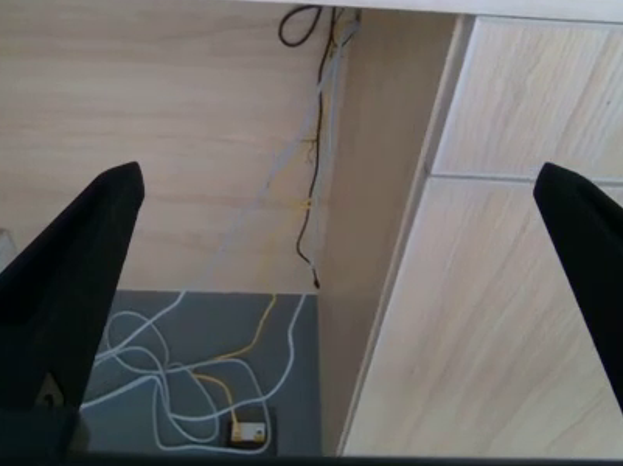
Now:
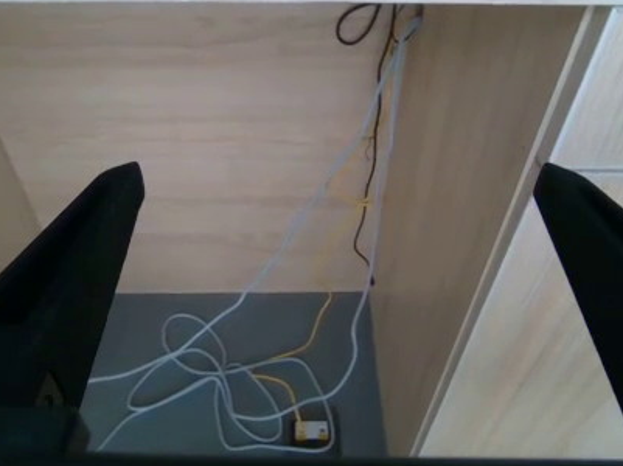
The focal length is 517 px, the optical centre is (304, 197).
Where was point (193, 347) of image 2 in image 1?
[134, 345]
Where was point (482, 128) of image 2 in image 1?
[390, 133]
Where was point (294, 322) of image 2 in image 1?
[238, 322]
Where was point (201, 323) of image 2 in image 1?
[144, 321]
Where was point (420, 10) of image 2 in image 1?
[357, 15]
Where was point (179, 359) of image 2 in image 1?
[120, 357]
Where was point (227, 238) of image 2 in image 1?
[173, 236]
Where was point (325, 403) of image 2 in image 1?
[264, 404]
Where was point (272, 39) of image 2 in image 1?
[214, 38]
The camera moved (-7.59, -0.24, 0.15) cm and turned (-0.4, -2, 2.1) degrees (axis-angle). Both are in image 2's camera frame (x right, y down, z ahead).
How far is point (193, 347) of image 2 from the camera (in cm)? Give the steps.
In image 1: (134, 345)
Lens distortion: small
With the camera's turn undone = (134, 345) rotated by (0.4, 2, -2.1) degrees = (159, 345)
Disparity in x = 159 - 193 = -34 px
Pixels from centre = 159 - 304 = -145 px
Depth = (focal length * move right - pixels from centre * move ahead) / disparity = (517 * (-7.59) - (-145) * 0.15) / (-34) = (-3924.03 - (-21.75)) / (-34) = -3902.28 / (-34) = 114.8 cm
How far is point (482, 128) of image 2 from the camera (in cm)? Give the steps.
In image 1: (390, 133)
Lens distortion: small
With the camera's turn undone = (390, 133) rotated by (0.4, 2, -2.1) degrees = (406, 125)
Disparity in x = 406 - 482 = -76 px
Pixels from centre = 406 - 304 = 102 px
Depth = (focal length * move right - pixels from centre * move ahead) / disparity = (517 * (-7.59) - 102 * 0.15) / (-76) = (-3924.03 - 15.3) / (-76) = -3939.33 / (-76) = 51.8 cm
